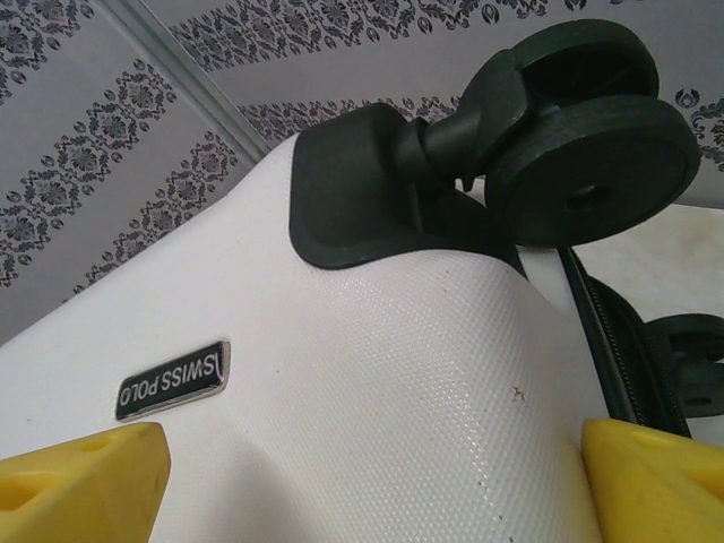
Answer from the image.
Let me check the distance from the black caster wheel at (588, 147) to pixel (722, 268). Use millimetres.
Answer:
293
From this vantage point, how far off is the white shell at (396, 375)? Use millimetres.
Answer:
91
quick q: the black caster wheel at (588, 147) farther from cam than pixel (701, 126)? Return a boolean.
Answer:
False
